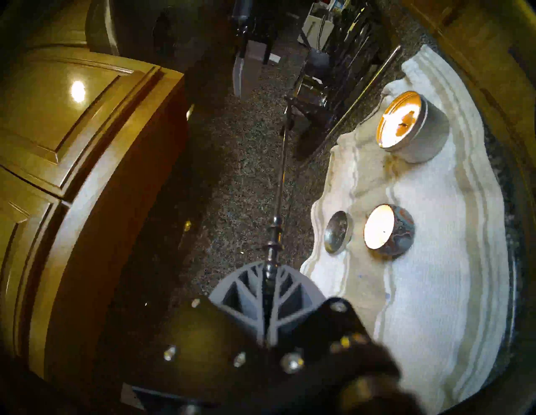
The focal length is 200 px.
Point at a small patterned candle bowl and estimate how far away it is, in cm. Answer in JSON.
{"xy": [389, 227], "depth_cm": 21.7}
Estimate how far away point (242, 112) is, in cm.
88.7
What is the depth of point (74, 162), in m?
0.34
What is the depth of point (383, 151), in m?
0.33
